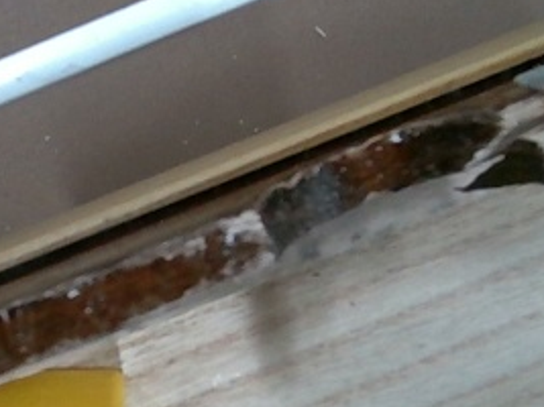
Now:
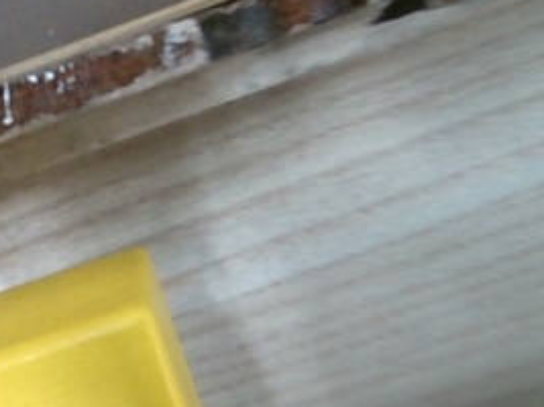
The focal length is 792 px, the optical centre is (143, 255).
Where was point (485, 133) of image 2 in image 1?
out of view
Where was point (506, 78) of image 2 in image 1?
out of view
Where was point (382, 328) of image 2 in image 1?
out of view
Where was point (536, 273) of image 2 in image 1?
out of view
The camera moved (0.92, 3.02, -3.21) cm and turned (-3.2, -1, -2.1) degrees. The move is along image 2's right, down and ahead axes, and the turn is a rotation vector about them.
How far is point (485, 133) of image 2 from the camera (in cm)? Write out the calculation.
Same point in image 1: out of view, so can't triangulate
Estimated depth ≈ 21.7 cm
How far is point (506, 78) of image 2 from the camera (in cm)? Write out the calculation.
Same point in image 1: out of view, so can't triangulate
Estimated depth ≈ 21.3 cm
